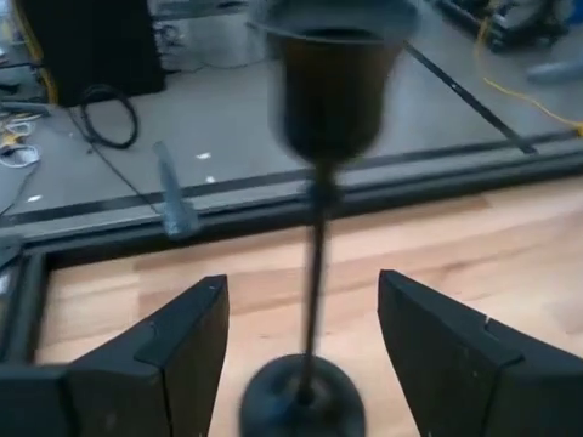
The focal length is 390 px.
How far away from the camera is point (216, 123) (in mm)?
1956

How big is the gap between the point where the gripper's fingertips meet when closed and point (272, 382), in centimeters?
13.1

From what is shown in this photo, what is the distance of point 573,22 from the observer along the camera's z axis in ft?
8.928

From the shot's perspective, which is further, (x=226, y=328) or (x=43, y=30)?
(x=43, y=30)

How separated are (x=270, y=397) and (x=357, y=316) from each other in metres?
0.081

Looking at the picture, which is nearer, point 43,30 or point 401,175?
point 401,175

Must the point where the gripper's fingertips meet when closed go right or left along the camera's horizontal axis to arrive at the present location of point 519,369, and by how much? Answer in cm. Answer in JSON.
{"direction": "right", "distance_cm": 2.9}

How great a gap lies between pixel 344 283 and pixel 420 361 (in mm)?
198

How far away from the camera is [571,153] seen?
370 millimetres

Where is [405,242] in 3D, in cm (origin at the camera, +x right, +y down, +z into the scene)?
(8.8, 1.8, 31.0)

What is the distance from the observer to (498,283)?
0.285m

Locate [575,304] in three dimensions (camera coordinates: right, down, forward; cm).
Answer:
(19.2, 5.8, 27.5)

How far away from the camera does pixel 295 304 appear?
0.878 ft

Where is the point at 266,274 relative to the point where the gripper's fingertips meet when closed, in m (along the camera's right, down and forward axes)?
(-0.022, 0.021, 0.173)

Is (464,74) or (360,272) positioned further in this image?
(464,74)

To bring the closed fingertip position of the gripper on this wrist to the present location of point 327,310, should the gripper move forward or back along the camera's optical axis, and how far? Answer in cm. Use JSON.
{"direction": "forward", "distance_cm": 15.5}

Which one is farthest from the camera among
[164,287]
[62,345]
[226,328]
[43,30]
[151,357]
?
[43,30]

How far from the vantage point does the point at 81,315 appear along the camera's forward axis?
0.829 feet

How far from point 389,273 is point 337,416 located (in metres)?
0.138

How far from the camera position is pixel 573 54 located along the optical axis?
256.1 cm

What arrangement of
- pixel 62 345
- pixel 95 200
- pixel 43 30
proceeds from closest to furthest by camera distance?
pixel 62 345
pixel 95 200
pixel 43 30

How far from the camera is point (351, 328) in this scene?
0.256 meters

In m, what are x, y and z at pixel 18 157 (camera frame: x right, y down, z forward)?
(-1.248, -0.281, 1.724)

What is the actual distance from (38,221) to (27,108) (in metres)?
0.870

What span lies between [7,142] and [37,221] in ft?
2.022

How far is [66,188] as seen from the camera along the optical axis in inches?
62.58

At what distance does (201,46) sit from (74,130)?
110.3 centimetres
